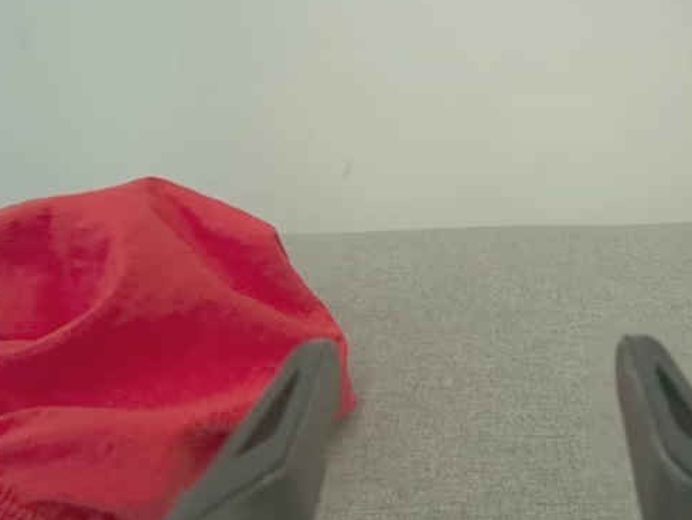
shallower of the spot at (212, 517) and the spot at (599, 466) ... spot at (212, 517)
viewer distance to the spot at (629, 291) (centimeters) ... 36
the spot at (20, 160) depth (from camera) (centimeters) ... 73
